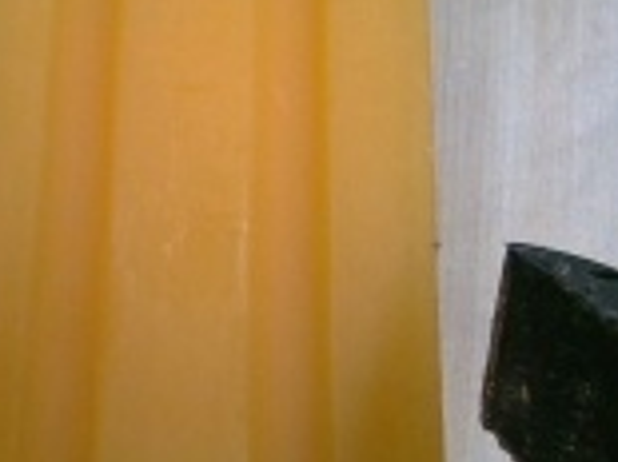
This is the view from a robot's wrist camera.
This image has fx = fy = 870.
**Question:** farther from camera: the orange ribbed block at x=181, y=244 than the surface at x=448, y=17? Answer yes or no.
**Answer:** no

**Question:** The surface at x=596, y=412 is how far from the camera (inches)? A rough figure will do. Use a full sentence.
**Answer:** Relative to the camera, the surface at x=596, y=412 sits at a depth of 4 in.

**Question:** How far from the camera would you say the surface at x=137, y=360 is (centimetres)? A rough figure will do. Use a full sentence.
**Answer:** In camera coordinates, the surface at x=137, y=360 has a depth of 11 cm.

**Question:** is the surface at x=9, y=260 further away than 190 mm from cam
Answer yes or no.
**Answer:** no

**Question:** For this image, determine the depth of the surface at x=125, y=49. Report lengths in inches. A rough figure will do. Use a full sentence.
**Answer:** Relative to the camera, the surface at x=125, y=49 sits at a depth of 5 in.

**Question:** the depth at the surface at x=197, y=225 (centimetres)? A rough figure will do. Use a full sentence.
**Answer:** The surface at x=197, y=225 lies at roughly 12 cm from the camera.

